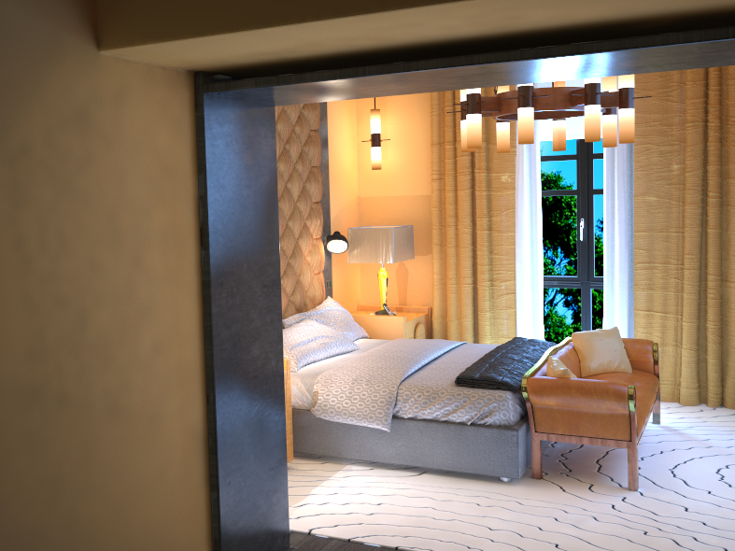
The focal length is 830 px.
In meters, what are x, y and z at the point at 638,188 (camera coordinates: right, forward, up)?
(2.12, 6.58, 0.69)

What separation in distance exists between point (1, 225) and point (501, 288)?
204 inches

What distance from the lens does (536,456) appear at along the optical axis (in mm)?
4887

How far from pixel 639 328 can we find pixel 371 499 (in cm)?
309

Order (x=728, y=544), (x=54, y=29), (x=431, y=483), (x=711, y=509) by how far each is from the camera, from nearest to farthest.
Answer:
1. (x=54, y=29)
2. (x=728, y=544)
3. (x=711, y=509)
4. (x=431, y=483)

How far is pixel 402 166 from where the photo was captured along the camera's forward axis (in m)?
7.50

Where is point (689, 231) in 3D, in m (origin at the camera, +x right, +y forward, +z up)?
(2.44, 6.38, 0.34)

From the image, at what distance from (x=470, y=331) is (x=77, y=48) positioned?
4981 millimetres

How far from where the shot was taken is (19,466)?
2.50 m

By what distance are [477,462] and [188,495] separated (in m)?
2.07

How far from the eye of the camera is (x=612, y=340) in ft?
19.4

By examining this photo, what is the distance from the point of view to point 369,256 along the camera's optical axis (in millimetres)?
6951

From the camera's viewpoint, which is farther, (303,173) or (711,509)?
(303,173)

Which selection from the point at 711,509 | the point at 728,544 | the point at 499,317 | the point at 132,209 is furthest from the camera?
the point at 499,317

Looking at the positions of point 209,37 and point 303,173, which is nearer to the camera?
point 209,37

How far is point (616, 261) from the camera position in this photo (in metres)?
6.69

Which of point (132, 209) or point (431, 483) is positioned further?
point (431, 483)

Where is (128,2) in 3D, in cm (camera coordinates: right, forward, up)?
(-80, 273, 92)

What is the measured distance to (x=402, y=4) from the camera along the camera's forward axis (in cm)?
235

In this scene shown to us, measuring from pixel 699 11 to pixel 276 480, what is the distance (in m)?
2.64

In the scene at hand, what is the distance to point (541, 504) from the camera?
4.50 metres

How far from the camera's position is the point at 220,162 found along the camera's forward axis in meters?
3.42

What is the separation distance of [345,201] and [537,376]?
310cm
